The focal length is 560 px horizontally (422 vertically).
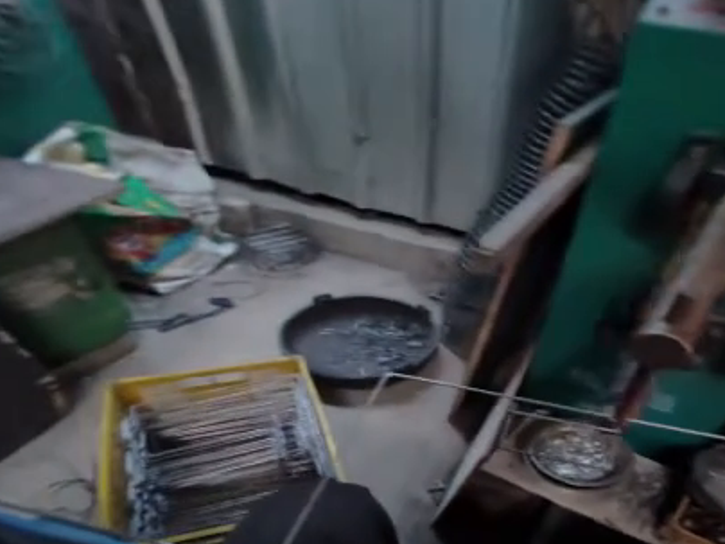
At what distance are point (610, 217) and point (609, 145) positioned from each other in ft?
0.346

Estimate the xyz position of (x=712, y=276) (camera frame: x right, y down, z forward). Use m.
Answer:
(0.254, 0.000, 0.389)

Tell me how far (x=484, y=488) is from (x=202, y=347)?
85.8cm

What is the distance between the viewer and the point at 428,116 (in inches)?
58.85

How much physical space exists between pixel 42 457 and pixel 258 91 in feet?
4.223

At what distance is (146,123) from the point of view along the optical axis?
199.1 cm

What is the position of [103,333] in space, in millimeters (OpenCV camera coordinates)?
(-587, 201, 1413)

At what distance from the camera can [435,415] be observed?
1187mm

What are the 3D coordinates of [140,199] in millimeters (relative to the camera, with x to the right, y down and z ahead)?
(-531, -210, 1621)

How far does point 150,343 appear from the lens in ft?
5.175

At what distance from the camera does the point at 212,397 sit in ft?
3.674

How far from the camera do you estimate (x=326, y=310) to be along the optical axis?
1.596 m

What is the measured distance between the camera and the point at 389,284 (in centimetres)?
156.1

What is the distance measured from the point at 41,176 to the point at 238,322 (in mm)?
557

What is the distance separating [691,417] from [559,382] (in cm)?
22.5

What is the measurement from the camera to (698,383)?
0.771 metres

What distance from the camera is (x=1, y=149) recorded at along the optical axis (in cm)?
154.2
